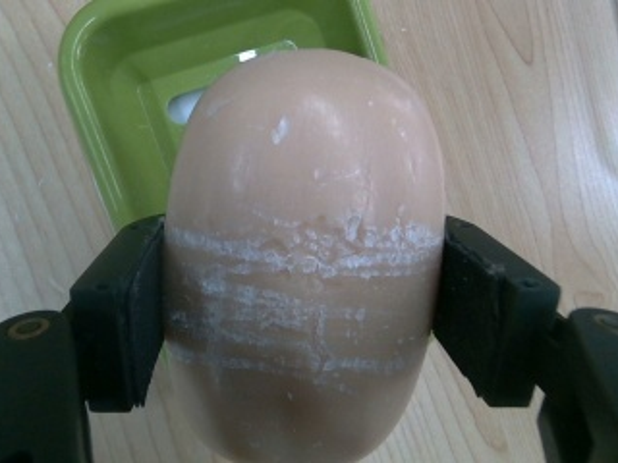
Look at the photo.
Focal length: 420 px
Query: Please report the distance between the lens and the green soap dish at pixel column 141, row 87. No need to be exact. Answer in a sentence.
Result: Measured from the camera, the green soap dish at pixel column 141, row 87 is 14 cm away.
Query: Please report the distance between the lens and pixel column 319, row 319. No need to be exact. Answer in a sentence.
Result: Measured from the camera, pixel column 319, row 319 is 8 cm away.
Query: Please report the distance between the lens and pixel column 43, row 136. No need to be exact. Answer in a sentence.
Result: Measured from the camera, pixel column 43, row 136 is 14 cm away.
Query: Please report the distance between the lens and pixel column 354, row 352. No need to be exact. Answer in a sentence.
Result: Measured from the camera, pixel column 354, row 352 is 8 cm away.
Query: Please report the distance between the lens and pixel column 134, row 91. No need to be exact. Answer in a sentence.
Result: Measured from the camera, pixel column 134, row 91 is 13 cm away.
